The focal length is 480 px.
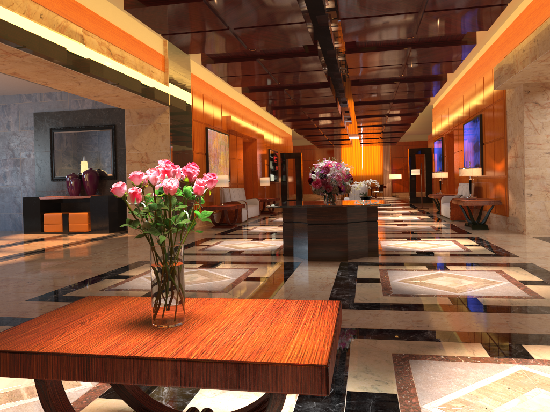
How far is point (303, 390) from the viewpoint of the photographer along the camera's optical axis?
4.27 feet

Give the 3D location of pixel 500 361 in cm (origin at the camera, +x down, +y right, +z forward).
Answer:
(98, 127, 268)

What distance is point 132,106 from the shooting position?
9.98 metres

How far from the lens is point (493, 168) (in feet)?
34.5

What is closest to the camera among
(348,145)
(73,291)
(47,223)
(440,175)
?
(73,291)

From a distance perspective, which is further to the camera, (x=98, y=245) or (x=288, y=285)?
(x=98, y=245)

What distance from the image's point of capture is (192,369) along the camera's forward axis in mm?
1361

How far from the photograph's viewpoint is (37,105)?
471 inches

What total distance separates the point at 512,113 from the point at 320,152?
2475cm

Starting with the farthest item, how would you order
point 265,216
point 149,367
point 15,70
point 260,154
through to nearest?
point 260,154 > point 265,216 > point 15,70 > point 149,367

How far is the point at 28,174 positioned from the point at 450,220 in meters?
10.7

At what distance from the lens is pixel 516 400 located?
2204 millimetres

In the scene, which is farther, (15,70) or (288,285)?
(15,70)

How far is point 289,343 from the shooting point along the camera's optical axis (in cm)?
148

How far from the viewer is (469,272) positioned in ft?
17.3

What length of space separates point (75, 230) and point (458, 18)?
8.97m

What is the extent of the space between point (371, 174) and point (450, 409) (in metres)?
31.6

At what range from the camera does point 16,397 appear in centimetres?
237

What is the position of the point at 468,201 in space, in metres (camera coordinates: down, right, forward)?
(0.29, 3.84, 9.47)

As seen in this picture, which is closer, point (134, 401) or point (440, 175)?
point (134, 401)

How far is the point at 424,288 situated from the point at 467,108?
978 cm

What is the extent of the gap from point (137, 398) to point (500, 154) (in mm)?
9690

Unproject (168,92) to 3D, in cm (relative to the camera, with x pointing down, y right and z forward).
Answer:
(-202, -227, 1012)
